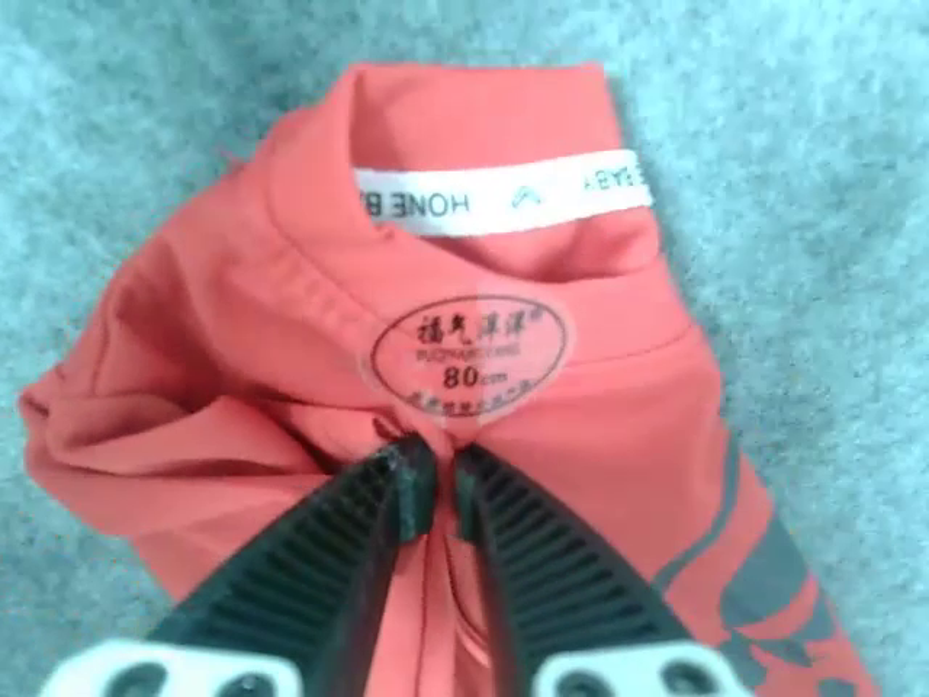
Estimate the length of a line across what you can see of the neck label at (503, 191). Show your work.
True span ≈ 1.2 cm
Endpoints: (502, 167), (507, 233)
Span in the image = √((507 - 502)² + (233 - 167)²) = 66 px
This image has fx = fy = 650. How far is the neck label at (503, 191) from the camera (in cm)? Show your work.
Depth = focal length × true span / span in the image = 650 × 1.2 / 66 = 11.8 cm
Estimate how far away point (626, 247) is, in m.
0.123
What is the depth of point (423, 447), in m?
0.127
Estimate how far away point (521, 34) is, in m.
0.121
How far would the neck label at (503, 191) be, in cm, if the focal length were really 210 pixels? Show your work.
Depth = focal length × true span / span in the image = 210 × 1.2 / 66 = 3.8 cm
